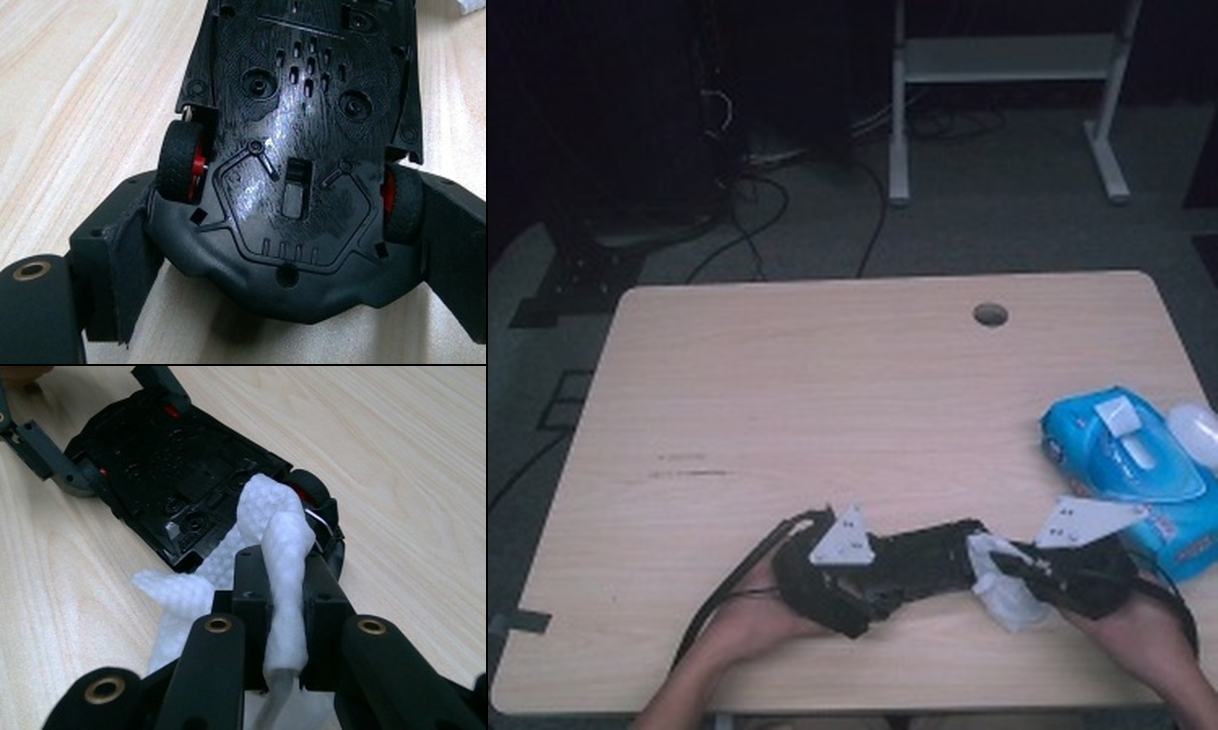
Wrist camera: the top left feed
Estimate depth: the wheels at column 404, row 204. around 0.079 m
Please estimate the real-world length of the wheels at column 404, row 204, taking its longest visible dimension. around 0.018 m
